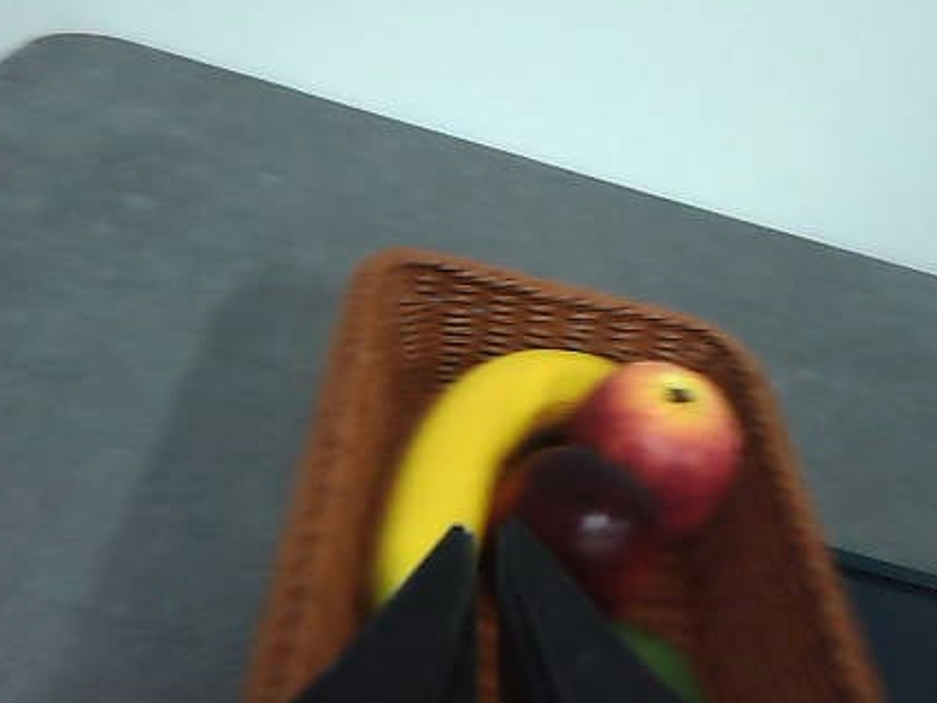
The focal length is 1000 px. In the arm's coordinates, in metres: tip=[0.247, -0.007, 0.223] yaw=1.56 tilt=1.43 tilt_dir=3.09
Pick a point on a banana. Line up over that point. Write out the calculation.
Banana: pixel (465, 452)
Where the gripper would land: below the image
Error right in the image ~ 0.031 m
Error up in the image ~ 0.215 m
Image right, in the arm's axes = (cos(yaw), sin(yaw)) = (cos(1.56), sin(1.56)) = (0.011, 1.000)
Image up, in the arm's axes = (-sin(yaw), cos(yaw)) = (-1.000, 0.011)
Move = error right * image right + error up * image up = 0.031 * (0.011, 1.000) + 0.215 * (-1.000, 0.011) = (-0.215, 0.033) m
Goal = tip + move = (0.247, -0.007) + (-0.215, 0.033) = (0.032, 0.026) m
Distance to move = sqrt((-0.215)**2 + 0.033**2) = 0.218 m
Lined up before the move (within 0.02 m)? 0.218 >= 0.02, so no
